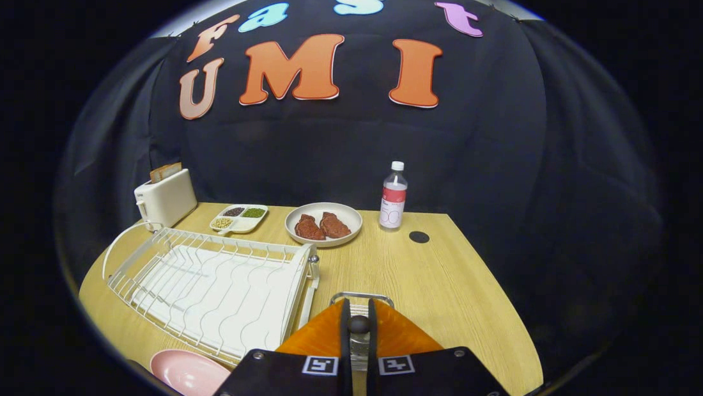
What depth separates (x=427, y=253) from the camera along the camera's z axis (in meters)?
0.432

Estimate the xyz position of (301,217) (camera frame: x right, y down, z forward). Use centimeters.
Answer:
(-13.3, 5.7, 54.8)

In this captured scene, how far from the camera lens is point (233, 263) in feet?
1.142

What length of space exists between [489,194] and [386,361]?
29.56 inches

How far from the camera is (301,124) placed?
602 millimetres

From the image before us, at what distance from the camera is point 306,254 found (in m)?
0.292

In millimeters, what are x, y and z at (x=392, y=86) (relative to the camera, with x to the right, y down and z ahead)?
(116, -379, 523)

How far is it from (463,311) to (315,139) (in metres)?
0.626

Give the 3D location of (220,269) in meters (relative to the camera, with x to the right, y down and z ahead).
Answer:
(-0.254, 0.151, 0.324)

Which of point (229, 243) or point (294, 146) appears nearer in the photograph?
point (229, 243)

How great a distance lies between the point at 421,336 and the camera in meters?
0.078

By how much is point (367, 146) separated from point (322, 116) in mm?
174

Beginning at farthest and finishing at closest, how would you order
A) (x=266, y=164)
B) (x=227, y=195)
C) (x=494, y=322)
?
(x=227, y=195), (x=266, y=164), (x=494, y=322)

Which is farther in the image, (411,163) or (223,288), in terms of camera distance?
(411,163)

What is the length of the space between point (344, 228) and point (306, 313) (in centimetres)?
27.0

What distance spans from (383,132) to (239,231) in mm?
502

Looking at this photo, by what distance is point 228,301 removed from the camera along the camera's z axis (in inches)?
10.05

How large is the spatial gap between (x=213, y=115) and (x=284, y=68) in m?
0.331

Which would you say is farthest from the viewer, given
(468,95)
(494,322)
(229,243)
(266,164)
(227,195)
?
(227,195)

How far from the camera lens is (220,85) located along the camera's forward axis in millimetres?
548

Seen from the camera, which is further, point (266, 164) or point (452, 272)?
point (266, 164)

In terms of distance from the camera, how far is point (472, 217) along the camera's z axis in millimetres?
677

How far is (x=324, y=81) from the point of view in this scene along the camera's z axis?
535mm
